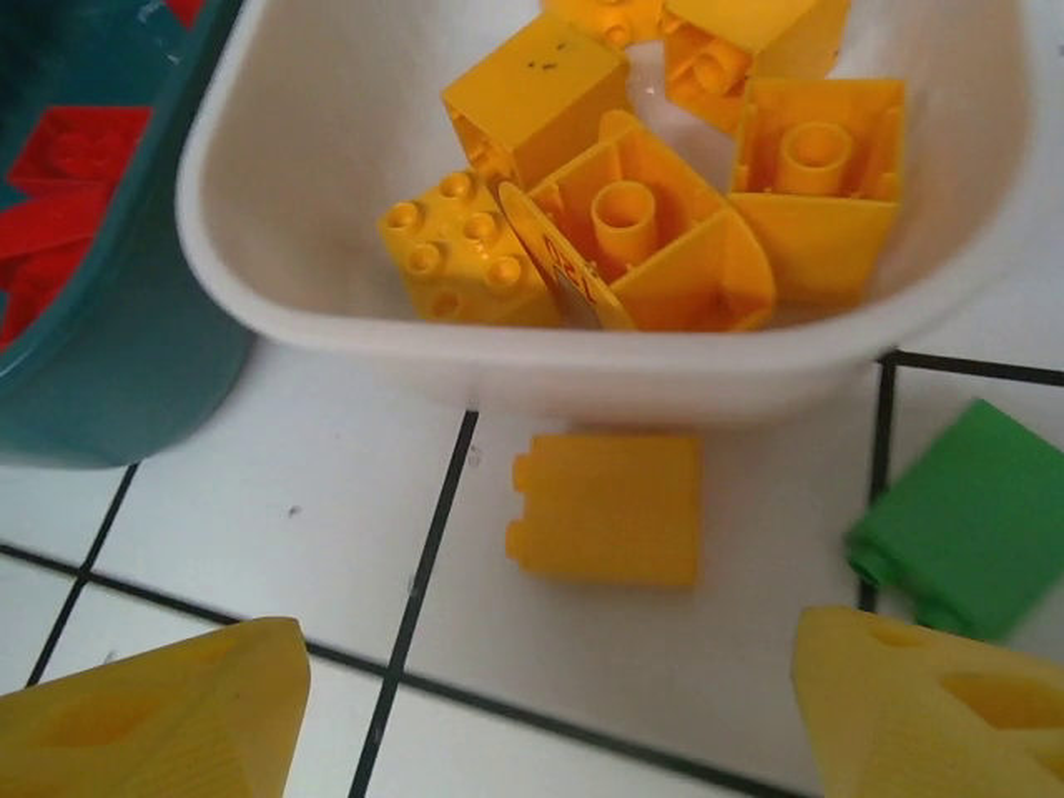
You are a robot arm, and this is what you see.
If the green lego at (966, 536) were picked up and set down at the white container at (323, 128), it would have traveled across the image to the left.
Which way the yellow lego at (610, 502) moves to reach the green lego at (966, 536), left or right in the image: right.
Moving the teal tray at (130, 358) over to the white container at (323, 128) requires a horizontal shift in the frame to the right.
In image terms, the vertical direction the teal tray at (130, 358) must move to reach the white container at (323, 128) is up.
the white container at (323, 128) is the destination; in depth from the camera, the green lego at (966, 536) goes farther
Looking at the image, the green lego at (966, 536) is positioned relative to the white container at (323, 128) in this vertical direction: down.
